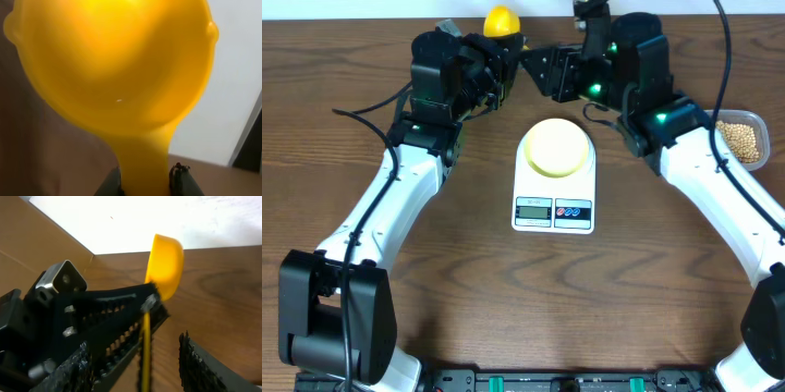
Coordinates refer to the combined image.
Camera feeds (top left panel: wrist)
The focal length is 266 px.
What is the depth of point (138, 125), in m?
0.088
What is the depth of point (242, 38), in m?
0.399
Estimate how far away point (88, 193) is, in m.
0.727
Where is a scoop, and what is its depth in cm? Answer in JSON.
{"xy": [111, 41], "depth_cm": 10.0}
